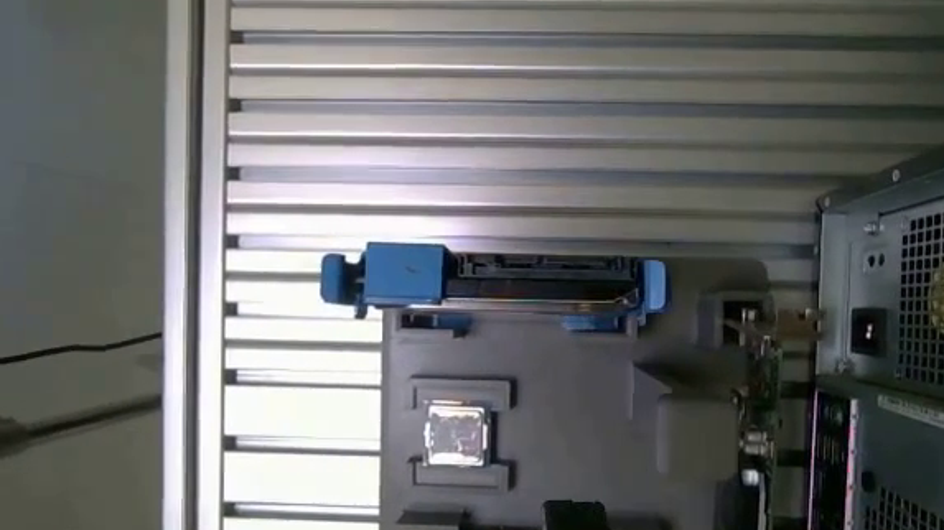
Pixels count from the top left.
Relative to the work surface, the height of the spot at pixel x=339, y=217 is 0 millimetres.
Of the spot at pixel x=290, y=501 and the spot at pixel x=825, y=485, the spot at pixel x=290, y=501 is lower.
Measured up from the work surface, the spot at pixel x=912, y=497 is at 105 millimetres.
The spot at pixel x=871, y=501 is 72 millimetres above the work surface.
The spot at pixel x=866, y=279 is 32 millimetres above the work surface.
